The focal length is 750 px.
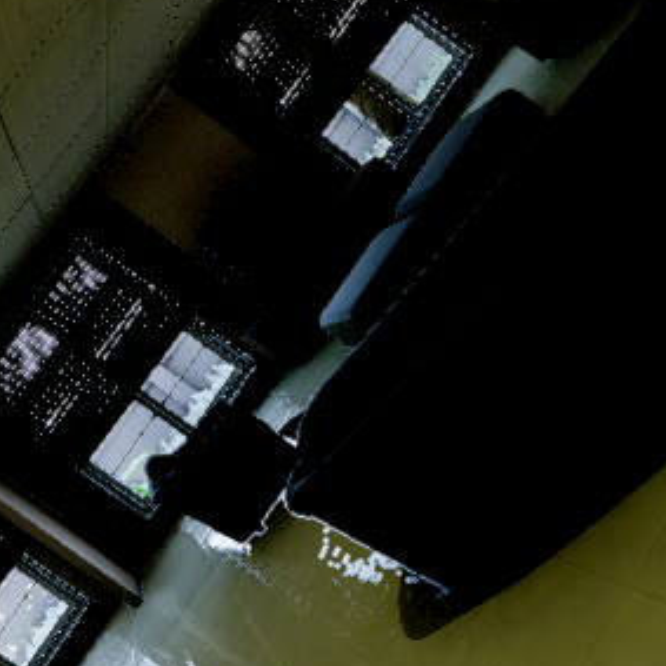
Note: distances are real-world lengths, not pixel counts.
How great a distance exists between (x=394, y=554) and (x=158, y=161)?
6024 mm

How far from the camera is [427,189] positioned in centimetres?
574

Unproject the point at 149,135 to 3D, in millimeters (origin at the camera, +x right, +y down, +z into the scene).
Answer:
(-1966, -2081, 7656)

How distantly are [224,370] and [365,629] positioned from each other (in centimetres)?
1015

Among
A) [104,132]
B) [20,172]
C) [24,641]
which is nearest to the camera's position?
[20,172]

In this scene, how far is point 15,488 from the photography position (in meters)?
7.13

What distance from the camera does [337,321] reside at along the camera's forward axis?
563 centimetres

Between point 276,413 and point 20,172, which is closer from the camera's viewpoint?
point 20,172

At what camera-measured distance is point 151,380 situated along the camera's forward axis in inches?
536

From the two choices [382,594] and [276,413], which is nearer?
[382,594]

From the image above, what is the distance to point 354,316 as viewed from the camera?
5.29 metres

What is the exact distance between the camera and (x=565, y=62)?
6.40 meters

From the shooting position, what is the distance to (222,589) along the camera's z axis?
16.6 feet

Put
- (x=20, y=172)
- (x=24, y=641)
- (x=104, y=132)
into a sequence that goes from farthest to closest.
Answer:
(x=24, y=641)
(x=104, y=132)
(x=20, y=172)

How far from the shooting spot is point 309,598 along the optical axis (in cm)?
384

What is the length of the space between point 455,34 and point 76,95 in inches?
205

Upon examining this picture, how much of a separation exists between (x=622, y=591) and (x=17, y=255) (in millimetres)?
5806

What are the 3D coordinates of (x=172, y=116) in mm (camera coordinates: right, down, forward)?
(-1732, -2291, 7742)

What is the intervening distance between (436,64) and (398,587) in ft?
46.8

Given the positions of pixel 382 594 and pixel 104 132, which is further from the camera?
pixel 104 132

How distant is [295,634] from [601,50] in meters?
4.51

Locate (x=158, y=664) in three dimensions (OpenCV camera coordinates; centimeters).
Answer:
(-125, 232, 515)

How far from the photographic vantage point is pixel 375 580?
11.2 ft
